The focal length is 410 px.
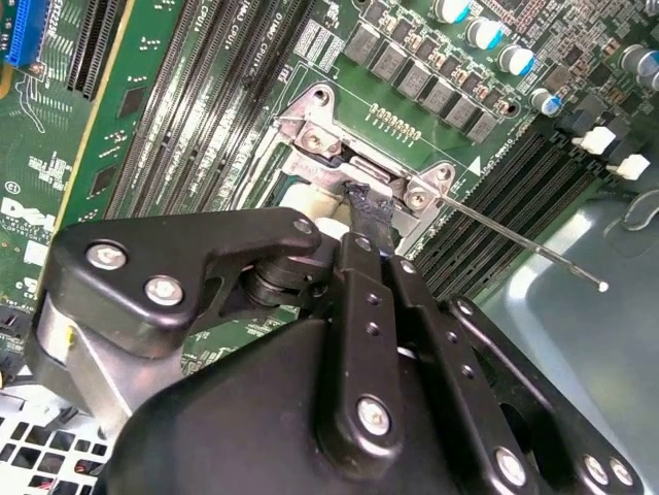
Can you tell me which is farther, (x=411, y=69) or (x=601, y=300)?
(x=601, y=300)

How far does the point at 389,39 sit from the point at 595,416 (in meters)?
0.143

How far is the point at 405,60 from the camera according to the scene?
0.421ft

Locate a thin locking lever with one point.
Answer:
[516, 238]

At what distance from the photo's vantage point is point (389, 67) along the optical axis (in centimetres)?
12.9

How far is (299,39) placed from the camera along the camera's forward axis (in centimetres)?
12.9

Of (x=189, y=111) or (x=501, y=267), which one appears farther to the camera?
(x=501, y=267)

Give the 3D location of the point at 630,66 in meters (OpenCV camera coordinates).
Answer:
(0.102, -0.060, 0.137)

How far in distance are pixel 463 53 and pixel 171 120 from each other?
0.101 meters

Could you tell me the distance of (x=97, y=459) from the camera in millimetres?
248

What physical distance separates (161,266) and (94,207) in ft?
0.283

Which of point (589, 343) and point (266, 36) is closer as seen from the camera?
point (266, 36)

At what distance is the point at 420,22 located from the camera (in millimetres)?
128

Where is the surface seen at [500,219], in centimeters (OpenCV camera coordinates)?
(7.3, -1.1, 17.1)

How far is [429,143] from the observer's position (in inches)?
5.98

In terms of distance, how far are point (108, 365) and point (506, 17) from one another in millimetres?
145

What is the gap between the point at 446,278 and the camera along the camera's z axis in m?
0.187

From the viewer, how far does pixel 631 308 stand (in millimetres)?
143
